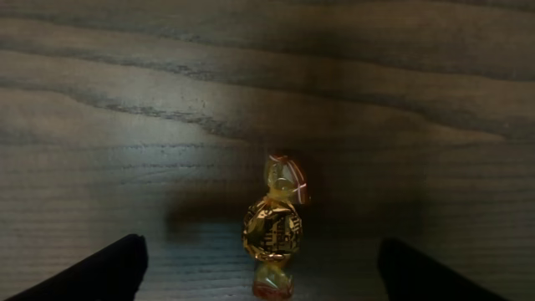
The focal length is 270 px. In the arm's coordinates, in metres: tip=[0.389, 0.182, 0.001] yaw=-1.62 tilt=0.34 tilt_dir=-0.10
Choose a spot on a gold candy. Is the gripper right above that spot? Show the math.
Gold candy: pixel (274, 226)
Where the gripper would land: (266, 236)
Gap right in the picture ≈ 0.003 m
Gap up in the picture ≈ 0.004 m
Picture right, in the arm's axes = (cos(yaw), sin(yaw)) = (cos(-1.62), sin(-1.62)) = (-0.049, -0.999)
Picture up, in the arm's axes = (-sin(yaw), cos(yaw)) = (0.999, -0.049)
Move = gap right × picture right + gap up × picture up = 0.003 × (-0.049, -0.999) + 0.004 × (0.999, -0.049) = (0.004, -0.003) m
Target = tip + move = (0.389, 0.182) + (0.004, -0.003) = (0.393, 0.179) m
Distance to move = √(0.004² + (-0.003)²) = 0.005 m
Lined up (within 0.02 m)? 0.005 < 0.02, so yes
